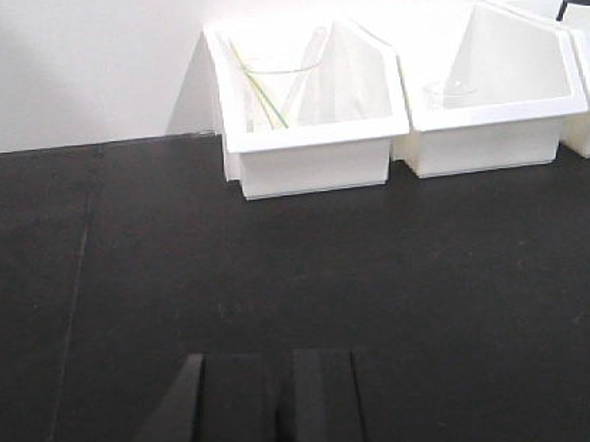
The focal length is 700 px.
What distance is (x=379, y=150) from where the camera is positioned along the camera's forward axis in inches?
23.93

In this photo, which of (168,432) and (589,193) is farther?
(589,193)

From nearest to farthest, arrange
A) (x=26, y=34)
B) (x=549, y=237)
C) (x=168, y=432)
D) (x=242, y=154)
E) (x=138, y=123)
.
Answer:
1. (x=168, y=432)
2. (x=549, y=237)
3. (x=242, y=154)
4. (x=26, y=34)
5. (x=138, y=123)

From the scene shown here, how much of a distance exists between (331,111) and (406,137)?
149 millimetres

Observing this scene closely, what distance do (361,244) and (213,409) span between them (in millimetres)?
439

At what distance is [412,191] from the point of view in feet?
2.013

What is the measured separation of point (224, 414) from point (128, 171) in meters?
0.621

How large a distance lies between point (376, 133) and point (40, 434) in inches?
13.87

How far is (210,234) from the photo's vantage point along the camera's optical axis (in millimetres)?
560

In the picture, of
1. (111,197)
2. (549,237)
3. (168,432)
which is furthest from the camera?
(111,197)

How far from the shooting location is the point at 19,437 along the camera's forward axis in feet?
1.187

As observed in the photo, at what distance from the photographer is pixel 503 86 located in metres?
0.726

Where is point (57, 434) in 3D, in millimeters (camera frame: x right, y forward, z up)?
(-124, 362, -112)

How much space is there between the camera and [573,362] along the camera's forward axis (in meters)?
0.395

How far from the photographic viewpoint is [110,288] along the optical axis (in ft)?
1.614

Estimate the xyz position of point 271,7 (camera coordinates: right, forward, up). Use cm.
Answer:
(-2.5, 75.4, 23.0)

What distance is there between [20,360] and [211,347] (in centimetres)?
11.7

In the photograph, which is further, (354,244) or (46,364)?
(354,244)

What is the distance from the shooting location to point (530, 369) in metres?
0.391

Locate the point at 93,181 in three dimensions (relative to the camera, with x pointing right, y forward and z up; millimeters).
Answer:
(-197, 674, 38)

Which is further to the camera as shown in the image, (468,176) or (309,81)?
(309,81)

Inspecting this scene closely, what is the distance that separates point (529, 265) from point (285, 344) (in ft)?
0.617

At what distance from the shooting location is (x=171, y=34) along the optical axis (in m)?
0.747
